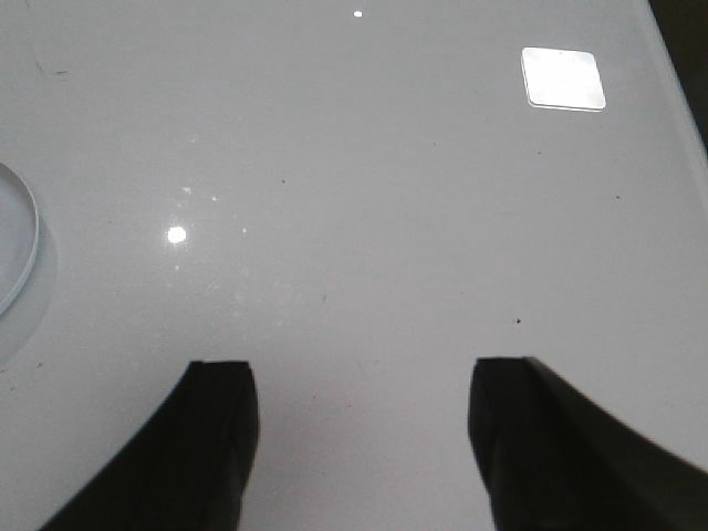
[INFO] nearest to cam (the point at <205, 288>|the point at <665, 116>): the point at <205, 288>
[INFO] nearest to cam (the point at <303, 137>|the point at <423, 459>): the point at <423, 459>
[INFO] the point at <34, 34> or the point at <252, 251> farther away: the point at <34, 34>
[INFO] lens-to-point at <552, 230> distance: 46.5 cm
[INFO] distance between the point at <303, 137> and the point at <552, 230>: 23.1 cm
